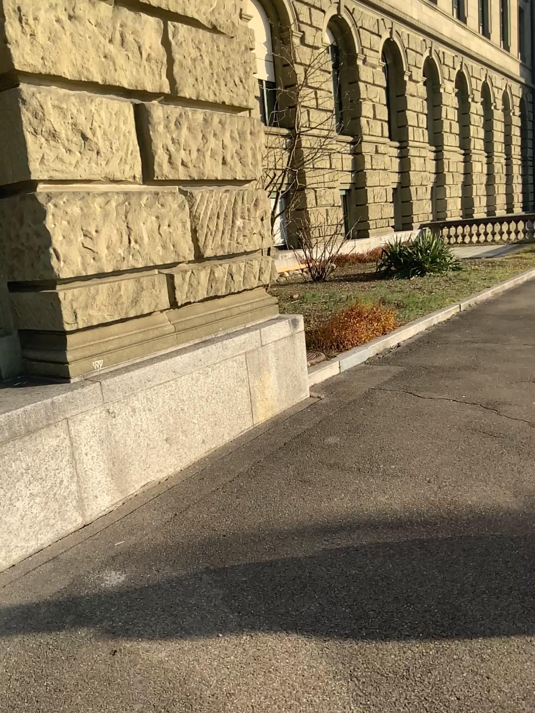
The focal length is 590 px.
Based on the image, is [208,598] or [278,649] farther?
[208,598]

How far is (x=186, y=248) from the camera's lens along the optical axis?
3873 millimetres

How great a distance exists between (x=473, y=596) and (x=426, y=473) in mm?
1088

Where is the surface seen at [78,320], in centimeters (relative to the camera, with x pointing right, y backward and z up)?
(-102, -320, 15)

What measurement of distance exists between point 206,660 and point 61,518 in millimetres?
1253

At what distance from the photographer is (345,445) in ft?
12.5

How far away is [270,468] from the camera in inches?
142

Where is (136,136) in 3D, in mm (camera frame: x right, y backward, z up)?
(-770, -3512, 1261)

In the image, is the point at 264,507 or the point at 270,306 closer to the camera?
the point at 264,507

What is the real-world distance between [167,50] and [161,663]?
3.35m

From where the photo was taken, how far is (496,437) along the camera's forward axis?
376cm

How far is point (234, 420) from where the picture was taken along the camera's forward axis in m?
4.17

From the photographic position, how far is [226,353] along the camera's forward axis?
13.2 ft

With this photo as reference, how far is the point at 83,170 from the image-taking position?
3.20 metres

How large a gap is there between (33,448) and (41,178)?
136 cm

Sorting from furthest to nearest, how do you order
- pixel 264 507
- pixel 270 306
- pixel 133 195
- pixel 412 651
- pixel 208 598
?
pixel 270 306
pixel 133 195
pixel 264 507
pixel 208 598
pixel 412 651

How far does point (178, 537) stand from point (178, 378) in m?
1.07

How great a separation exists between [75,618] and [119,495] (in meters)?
0.99

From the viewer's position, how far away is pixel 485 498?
119 inches

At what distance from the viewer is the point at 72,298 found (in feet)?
10.4

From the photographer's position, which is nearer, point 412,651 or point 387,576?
point 412,651

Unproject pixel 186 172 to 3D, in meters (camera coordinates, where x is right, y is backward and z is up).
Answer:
(-0.51, -3.82, 1.14)

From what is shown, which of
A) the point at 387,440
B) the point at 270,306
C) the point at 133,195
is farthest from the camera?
the point at 270,306
